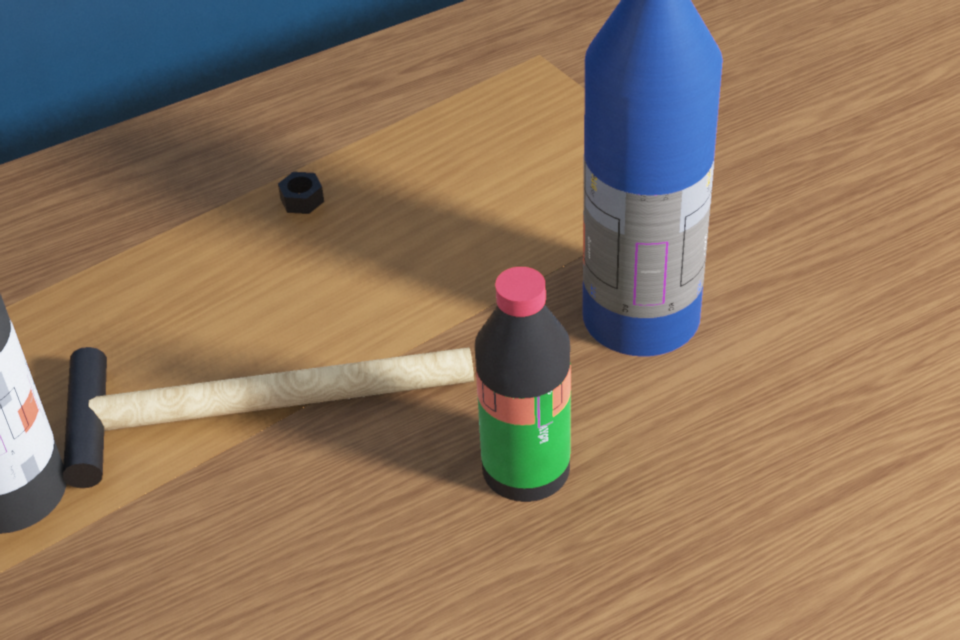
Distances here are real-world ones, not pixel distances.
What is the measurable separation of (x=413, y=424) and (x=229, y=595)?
0.595ft

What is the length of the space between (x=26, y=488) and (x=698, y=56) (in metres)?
0.52

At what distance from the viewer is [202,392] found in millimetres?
1088

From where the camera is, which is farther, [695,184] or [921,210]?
[921,210]

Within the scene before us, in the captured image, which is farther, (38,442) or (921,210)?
(921,210)

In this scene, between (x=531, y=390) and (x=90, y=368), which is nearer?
(x=531, y=390)

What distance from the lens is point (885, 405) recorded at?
1.09 meters

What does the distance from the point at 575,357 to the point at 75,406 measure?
14.07 inches

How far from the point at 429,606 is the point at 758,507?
22.9cm

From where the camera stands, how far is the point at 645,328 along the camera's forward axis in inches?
43.64

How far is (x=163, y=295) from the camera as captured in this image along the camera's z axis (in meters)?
1.19

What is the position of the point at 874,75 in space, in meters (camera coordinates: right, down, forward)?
(0.345, -0.214, 1.353)

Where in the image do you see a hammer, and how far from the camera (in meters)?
(229,397), 1.088 meters

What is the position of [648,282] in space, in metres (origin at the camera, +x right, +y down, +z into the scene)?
(0.117, -0.026, 1.076)

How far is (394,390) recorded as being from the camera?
3.617 feet

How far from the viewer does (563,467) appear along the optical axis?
1.03 meters

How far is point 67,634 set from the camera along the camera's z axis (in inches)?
38.64

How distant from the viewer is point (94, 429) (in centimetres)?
107.0
